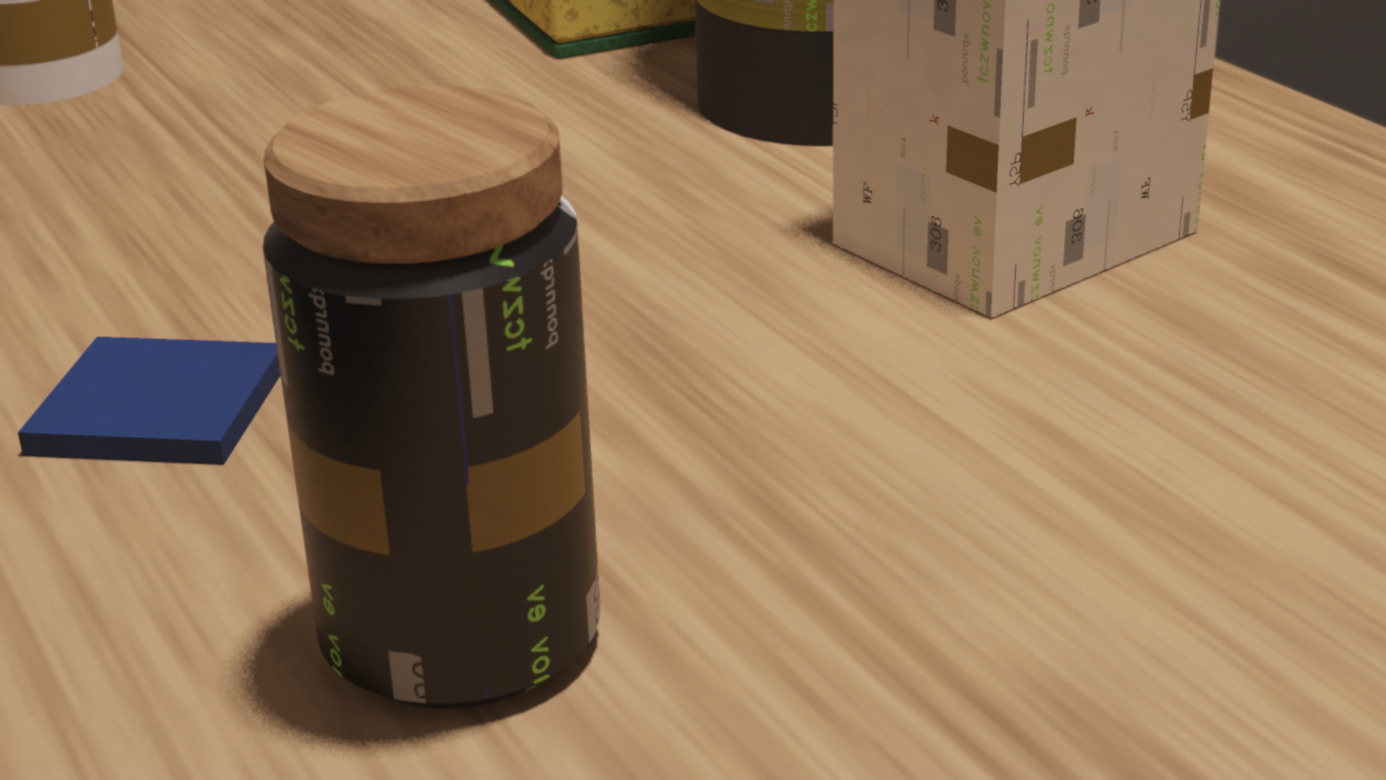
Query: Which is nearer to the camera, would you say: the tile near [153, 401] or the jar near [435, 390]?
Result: jar
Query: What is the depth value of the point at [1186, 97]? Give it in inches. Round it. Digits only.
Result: 24
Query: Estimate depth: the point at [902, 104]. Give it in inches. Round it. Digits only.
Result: 23
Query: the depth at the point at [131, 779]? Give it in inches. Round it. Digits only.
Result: 16
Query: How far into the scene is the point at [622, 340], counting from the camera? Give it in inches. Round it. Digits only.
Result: 23
